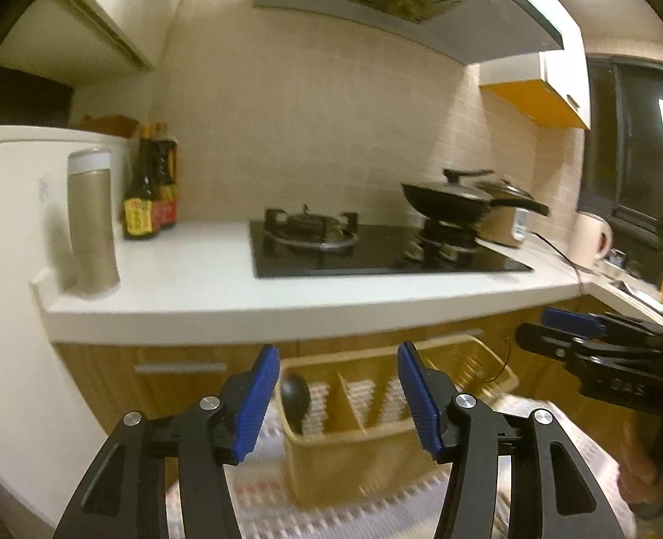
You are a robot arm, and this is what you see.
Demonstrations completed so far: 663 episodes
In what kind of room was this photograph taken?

The photograph was taken in a kitchen.

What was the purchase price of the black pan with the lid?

The photograph cannot show its price.

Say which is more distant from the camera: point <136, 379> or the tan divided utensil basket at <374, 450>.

point <136, 379>

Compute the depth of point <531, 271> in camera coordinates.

63.1 cm

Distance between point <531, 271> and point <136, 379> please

92.8 cm

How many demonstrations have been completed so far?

663 episodes

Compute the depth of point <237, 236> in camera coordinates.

62.3 cm

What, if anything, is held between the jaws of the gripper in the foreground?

The gripper's jaws are open and are not holding anything.

